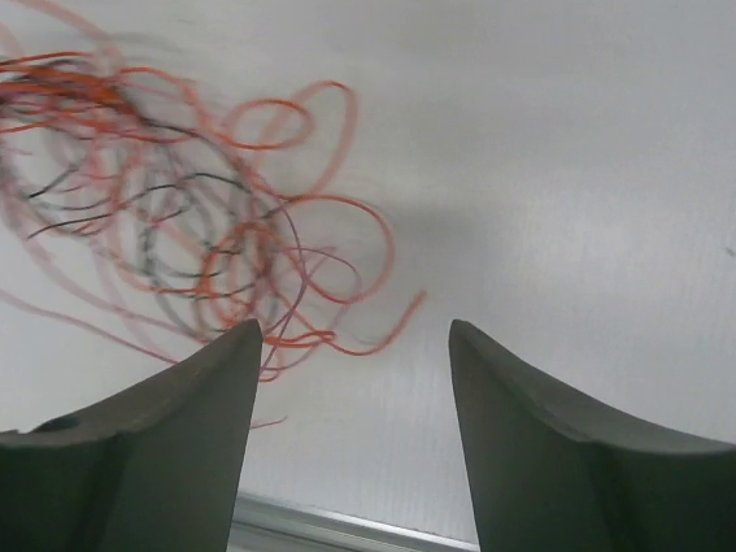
The distance from the camera to the spot at pixel (x=704, y=468) comes out to 0.043 m.
The distance from the camera to the spot at pixel (x=562, y=50) comes out to 0.240 m.
The distance from the camera to the spot at pixel (x=470, y=14) comes out to 0.245 m.
The distance from the camera to the spot at pixel (x=547, y=403) comes out to 0.088 m.
The distance from the camera to the spot at pixel (x=108, y=7) comes out to 0.277 m.
The distance from the camera to the spot at pixel (x=68, y=365) comes out to 0.317 m.
The distance from the spot at pixel (x=108, y=7) to the spot at pixel (x=470, y=14) is 0.198 m.
